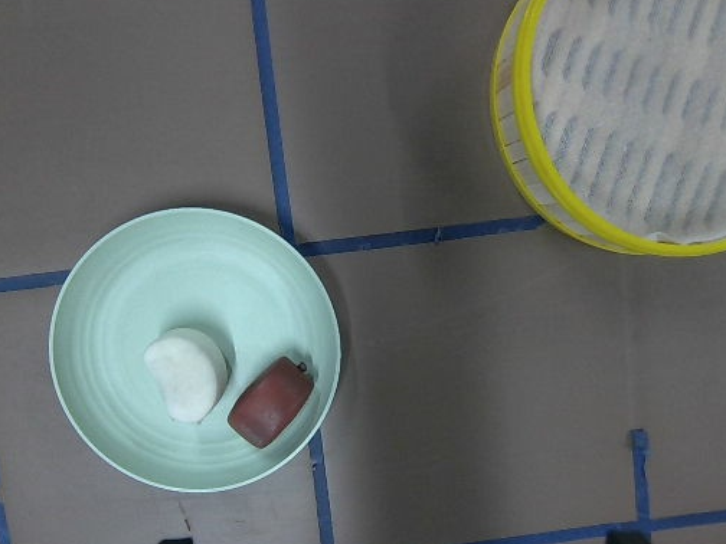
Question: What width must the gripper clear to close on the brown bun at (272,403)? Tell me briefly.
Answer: Just about 3.6 centimeters.

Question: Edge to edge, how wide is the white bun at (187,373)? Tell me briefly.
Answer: Close to 4.5 centimeters.

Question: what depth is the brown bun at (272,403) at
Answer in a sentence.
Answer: Its depth is about 44.2 centimeters.

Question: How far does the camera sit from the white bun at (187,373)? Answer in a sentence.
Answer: I'd say 43.7 centimeters.

